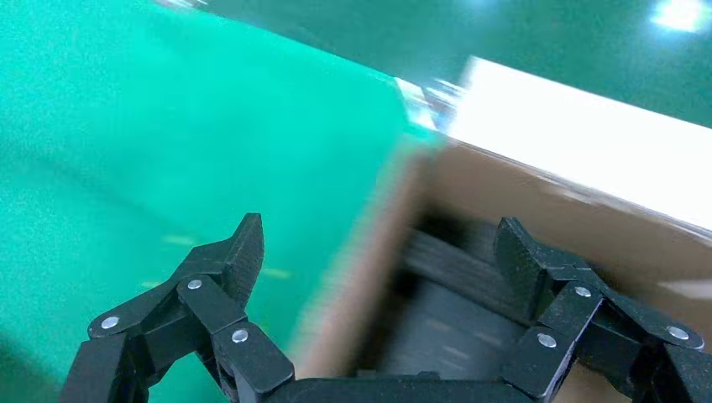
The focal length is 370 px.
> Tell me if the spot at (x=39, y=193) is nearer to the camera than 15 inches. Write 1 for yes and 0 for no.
0
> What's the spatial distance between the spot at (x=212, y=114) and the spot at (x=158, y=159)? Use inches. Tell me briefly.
~4.5 inches
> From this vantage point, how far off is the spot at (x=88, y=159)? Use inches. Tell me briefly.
Roughly 23.8 inches from the viewpoint.
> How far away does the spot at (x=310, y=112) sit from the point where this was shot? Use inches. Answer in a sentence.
The spot at (x=310, y=112) sits about 20.9 inches away.
